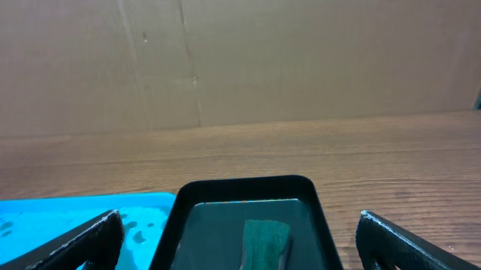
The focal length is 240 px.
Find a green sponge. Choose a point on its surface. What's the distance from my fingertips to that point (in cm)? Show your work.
Where the fingertips would meet: at (237, 223), depth ≈ 9.5 cm
Green sponge: at (266, 240), depth ≈ 28.1 cm
Ahead = object depth - fingertip depth = 28.1 - 9.5 = 18.6 cm
Right of the fingertips ≈ 3.3 cm
Down from the fingertips ≈ 8.9 cm
Distance = √(ahead² + right² + down²) = √(18.6² + 3.3² + 8.9²) = 20.9 cm
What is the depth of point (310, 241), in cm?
29.1
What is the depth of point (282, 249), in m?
0.275
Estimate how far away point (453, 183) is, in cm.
36.1
